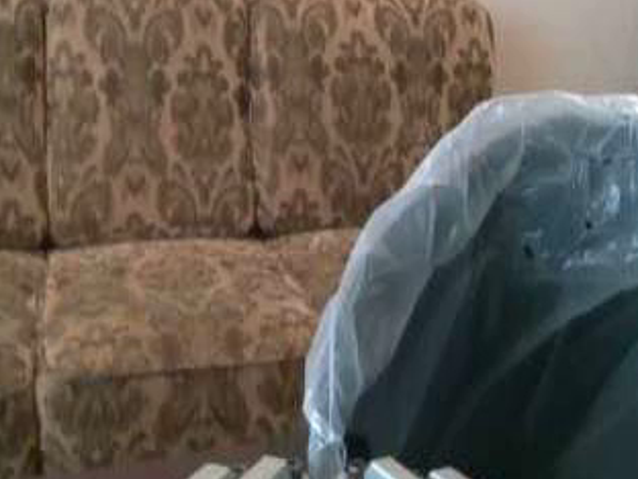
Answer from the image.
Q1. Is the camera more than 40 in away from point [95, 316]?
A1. Yes

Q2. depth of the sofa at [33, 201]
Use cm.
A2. 159.8 cm.

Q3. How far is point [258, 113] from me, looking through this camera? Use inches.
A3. Close to 70.7 in.

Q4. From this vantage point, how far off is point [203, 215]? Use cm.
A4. Roughly 173.9 cm from the viewpoint.

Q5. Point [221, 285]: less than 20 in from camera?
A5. No

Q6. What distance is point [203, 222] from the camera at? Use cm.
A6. I'd say 173.9 cm.

